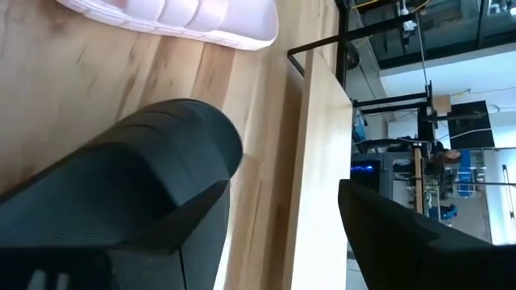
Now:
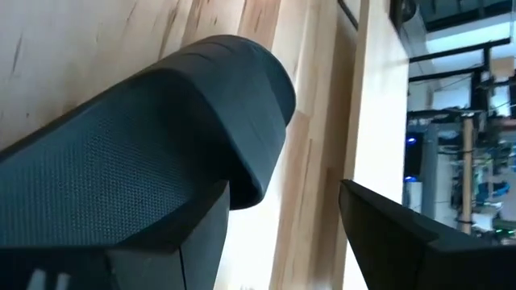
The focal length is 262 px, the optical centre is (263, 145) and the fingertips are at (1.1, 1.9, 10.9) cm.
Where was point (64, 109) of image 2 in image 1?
[23, 174]
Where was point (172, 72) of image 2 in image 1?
[120, 144]
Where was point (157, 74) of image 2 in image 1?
[106, 147]
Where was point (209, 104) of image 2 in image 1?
[153, 169]
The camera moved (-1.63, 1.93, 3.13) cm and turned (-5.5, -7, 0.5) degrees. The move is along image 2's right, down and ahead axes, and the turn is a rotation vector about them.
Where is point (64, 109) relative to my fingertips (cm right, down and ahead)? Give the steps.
In image 1: (23, 174)
Lens distortion: small
Corrected for the turn = (23, 174) rotated by (5.5, 7, -0.5) degrees = (77, 149)
Parallax in y = 149 - 109 = 40 px
Pixels from centre = 149 - 145 = 4 px
Depth = (focal length × move down - pixels from centre × move ahead) / parallax = (262 × 1.93 - 4 × 3.13) / 40 = (505.66 - 12.52) / 40 = 493.14 / 40 = 12.3 cm
Right of the camera ≈ -9.5 cm
Down from the camera ≈ -1.8 cm
From the fingertips = (right, down, depth) - fingertips = (-9.5, -1.8, 12.3) - (1.1, 1.9, 10.9) = (-10.6, -3.7, 1.4) cm
Is that point where the fingertips would close? no
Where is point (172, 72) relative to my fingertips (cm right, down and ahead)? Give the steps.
In image 1: (120, 144)
Lens distortion: small
Corrected for the turn = (120, 144) rotated by (5.5, 7, -0.5) degrees = (158, 121)
Parallax in y = 121 - 72 = 49 px
Pixels from centre = 121 - 145 = -24 px
Depth = (focal length × move down - pixels from centre × move ahead) / parallax = (262 × 1.93 - (-24) × 3.13) / 49 = (505.66 - (-75.12)) / 49 = 580.78 / 49 = 11.9 cm
Right of the camera = (x - centre x) × depth / focal length = (172 - 263) × 11.9 / 262 = -4.1 cm
Down from the camera = (y - centre y) × depth / focal length = (72 - 145) × 11.9 / 262 = -3.3 cm
From the fingertips = (right, down, depth) - fingertips = (-4.1, -3.3, 11.9) - (1.1, 1.9, 10.9) = (-5.2, -5.2, 1.0) cm
Is that point where the fingertips would close? no
